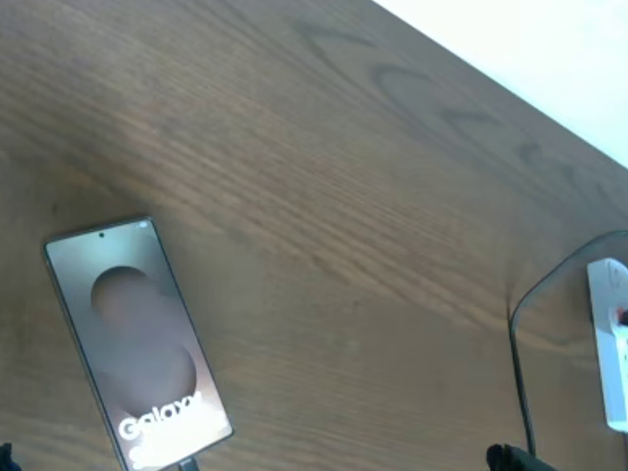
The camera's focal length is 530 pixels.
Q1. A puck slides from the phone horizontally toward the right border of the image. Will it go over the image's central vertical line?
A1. yes

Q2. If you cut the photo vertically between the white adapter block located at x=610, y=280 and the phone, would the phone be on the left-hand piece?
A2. yes

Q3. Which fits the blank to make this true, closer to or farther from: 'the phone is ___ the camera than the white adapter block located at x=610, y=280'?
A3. closer to

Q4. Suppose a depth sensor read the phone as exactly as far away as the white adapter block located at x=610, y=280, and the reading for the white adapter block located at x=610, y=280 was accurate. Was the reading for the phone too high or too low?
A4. too high

